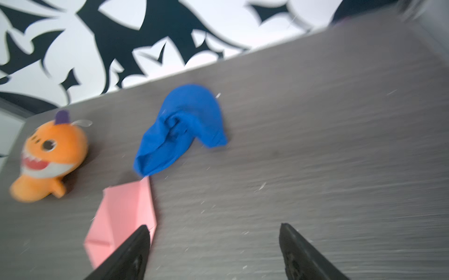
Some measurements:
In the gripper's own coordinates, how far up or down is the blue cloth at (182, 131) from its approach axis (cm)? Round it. Down by 4 cm
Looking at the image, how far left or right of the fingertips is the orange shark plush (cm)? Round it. Left by 33 cm
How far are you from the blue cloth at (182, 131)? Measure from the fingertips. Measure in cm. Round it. About 25 cm
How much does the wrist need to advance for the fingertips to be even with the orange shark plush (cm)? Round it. About 22 cm
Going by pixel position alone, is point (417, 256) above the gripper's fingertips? No
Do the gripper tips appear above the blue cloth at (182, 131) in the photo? No
